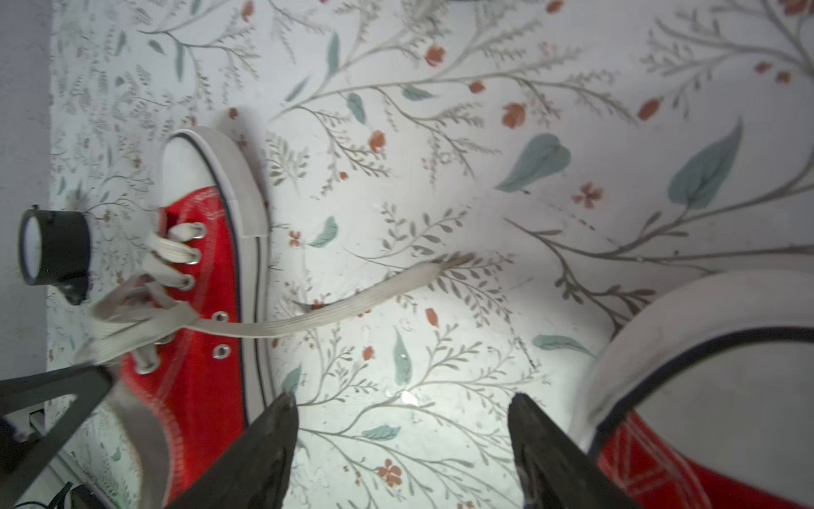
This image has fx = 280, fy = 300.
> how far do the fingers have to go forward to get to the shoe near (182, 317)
around 6.6 centimeters
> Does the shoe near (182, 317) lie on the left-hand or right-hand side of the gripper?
left
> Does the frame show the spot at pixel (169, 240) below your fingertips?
no
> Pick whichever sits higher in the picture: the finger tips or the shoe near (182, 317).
the shoe near (182, 317)
